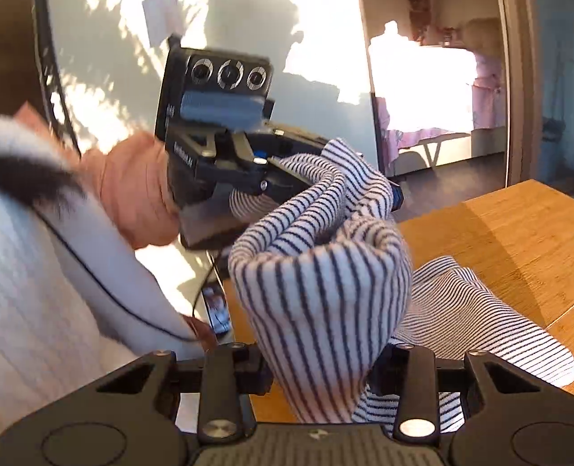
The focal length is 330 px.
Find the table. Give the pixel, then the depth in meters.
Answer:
(539, 252), 0.334 meters

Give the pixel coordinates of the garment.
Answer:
(314, 297)

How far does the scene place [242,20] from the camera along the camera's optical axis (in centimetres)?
63.0

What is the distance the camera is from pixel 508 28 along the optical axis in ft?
2.962

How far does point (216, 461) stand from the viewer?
46mm

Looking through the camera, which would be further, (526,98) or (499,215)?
(526,98)

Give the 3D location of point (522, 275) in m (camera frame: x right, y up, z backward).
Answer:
(0.268, -0.045, -0.312)

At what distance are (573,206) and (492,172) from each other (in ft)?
4.559

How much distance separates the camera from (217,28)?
62.3 cm

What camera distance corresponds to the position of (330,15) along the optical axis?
2.206 feet

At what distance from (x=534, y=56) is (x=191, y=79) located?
4.437ft

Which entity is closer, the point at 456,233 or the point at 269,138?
the point at 269,138

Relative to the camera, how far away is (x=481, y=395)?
5.5 cm

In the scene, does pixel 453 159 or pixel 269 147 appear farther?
pixel 453 159

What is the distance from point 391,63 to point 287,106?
0.897 m

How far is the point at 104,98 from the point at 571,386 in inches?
35.55

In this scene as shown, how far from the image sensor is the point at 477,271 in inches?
13.44

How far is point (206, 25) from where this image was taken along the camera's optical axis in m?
0.611

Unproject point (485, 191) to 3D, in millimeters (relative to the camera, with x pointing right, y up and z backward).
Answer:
(956, 217, -1409)

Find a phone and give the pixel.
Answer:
(218, 306)
